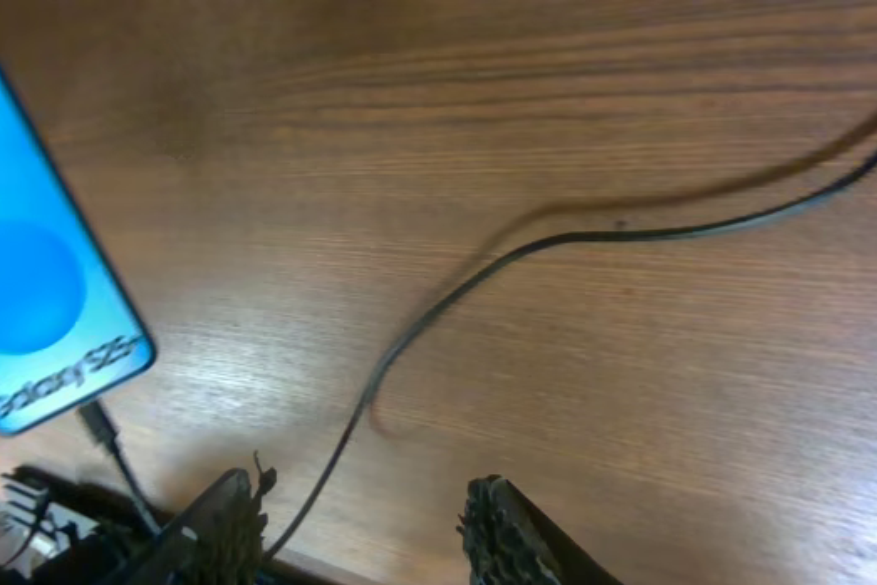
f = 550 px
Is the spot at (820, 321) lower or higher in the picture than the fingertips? In the picture, the spot at (820, 321) appears higher than the fingertips.
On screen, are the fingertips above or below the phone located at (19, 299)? In the frame, the fingertips are below the phone located at (19, 299).
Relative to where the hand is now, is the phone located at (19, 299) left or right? Hmm, left.
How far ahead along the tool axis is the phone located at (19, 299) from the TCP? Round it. 0.13m or so.
